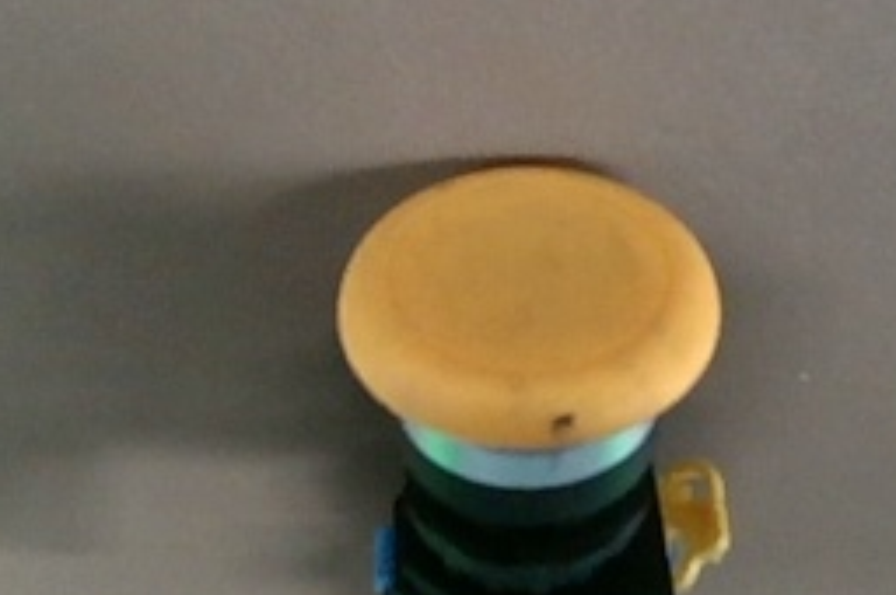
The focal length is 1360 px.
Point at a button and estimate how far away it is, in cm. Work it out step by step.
Position in the image: (530, 407)
Edges: (337, 308), (722, 308)
Size in the image = 722 - 337 = 385 px
Real size ~ 3.9 cm
Depth = focal length * real size / size in the image = 1360 * 3.9 / 385 = 13.8 cm
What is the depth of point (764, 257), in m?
0.16
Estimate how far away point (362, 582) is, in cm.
18.7
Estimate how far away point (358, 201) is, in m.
0.15
